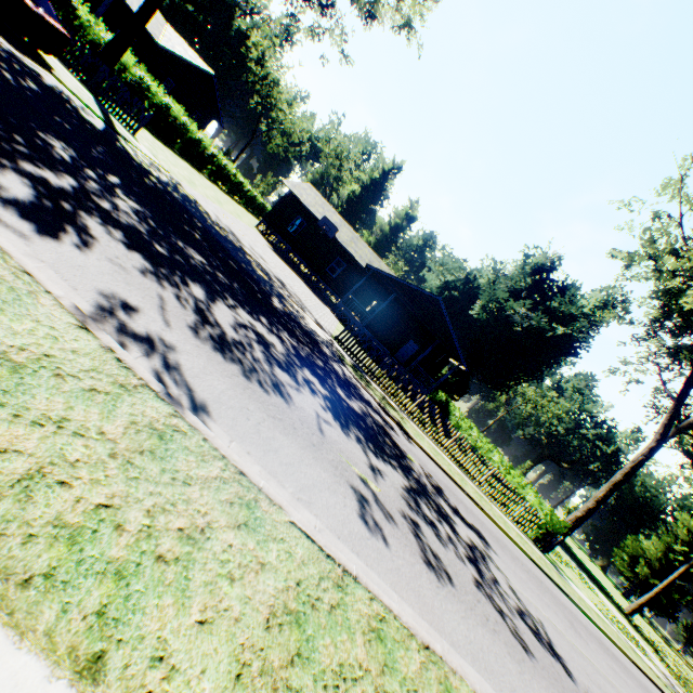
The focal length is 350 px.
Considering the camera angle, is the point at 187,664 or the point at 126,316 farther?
the point at 126,316

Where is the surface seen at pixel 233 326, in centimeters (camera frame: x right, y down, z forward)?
(-219, -39, 670)

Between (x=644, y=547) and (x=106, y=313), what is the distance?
8109 cm

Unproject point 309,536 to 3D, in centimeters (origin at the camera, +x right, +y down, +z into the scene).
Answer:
(-37, 190, 346)

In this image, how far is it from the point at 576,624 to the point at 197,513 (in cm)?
1410

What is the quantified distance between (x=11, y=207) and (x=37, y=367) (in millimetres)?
2750

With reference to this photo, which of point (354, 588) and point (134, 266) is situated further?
point (134, 266)

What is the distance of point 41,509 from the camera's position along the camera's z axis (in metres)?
1.84

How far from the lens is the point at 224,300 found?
7.51 metres

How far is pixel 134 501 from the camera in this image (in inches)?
90.0

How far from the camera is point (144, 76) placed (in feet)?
64.8

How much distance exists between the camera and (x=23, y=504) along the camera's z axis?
1.79 m

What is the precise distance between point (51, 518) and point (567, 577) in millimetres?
23897

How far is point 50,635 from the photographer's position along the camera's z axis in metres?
1.51

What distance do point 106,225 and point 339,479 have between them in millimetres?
5474

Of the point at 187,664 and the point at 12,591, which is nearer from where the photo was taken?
the point at 12,591

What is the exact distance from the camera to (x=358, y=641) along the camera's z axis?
9.58 ft

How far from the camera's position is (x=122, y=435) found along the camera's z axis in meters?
2.61

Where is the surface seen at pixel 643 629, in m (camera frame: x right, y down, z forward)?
(29.84, 28.42, 34.78)

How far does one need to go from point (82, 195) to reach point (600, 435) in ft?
292

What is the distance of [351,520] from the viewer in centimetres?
464

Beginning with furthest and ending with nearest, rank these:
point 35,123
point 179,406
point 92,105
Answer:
point 92,105 → point 35,123 → point 179,406

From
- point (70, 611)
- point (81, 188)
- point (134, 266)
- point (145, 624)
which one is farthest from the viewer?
point (81, 188)
